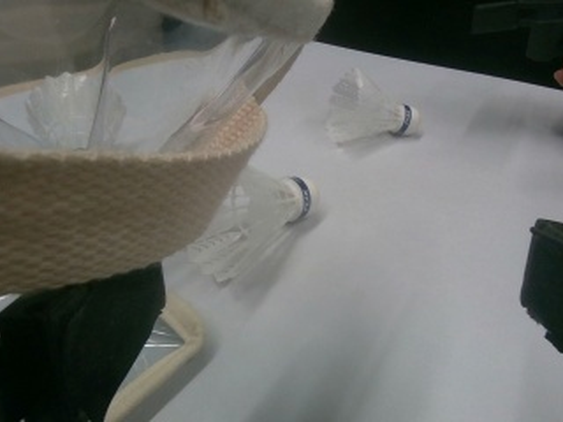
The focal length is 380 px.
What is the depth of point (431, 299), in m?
0.191
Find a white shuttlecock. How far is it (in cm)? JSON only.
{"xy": [268, 203], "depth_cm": 18.6}
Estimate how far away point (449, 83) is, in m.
0.483
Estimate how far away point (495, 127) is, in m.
0.379
